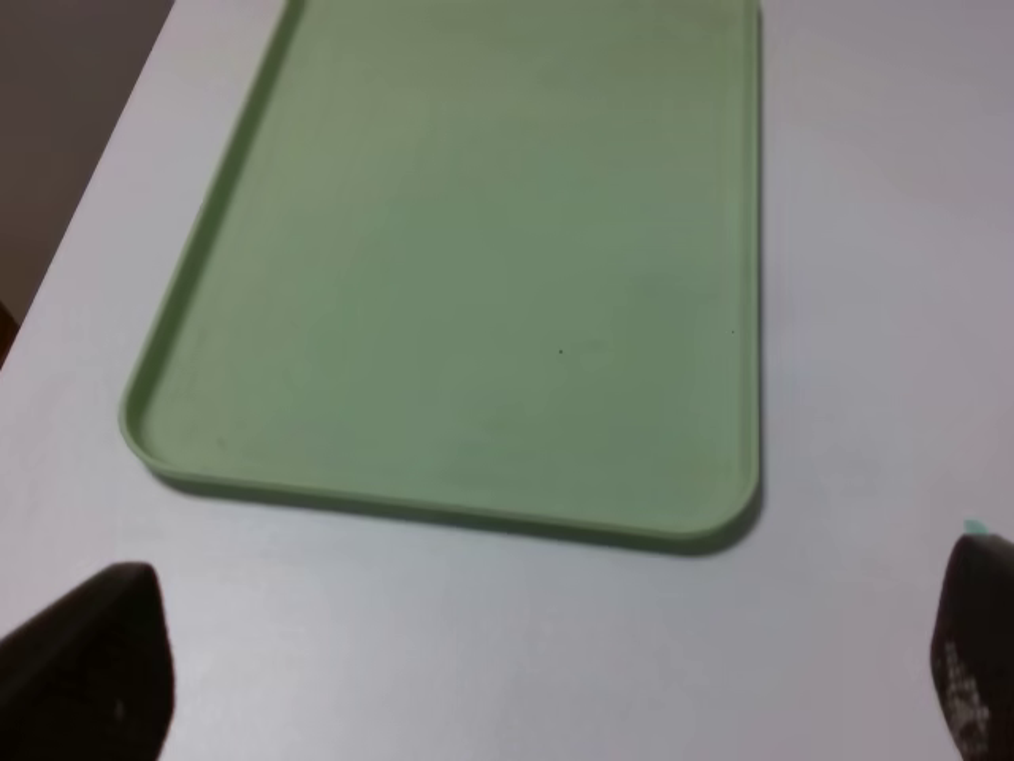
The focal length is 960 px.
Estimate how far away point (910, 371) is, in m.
0.43
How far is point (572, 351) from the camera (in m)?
0.44
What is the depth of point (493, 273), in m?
0.46
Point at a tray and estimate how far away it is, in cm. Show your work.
Position in the image: (463, 294)
Opposite edges: (176, 273), (756, 273)
Apparent size = 756 − 176 = 580 px
Physical size ≈ 27.5 cm
Distance from the camera = focal length × physical size / apparent size = 960 × 27.5 / 580 = 45.5 cm
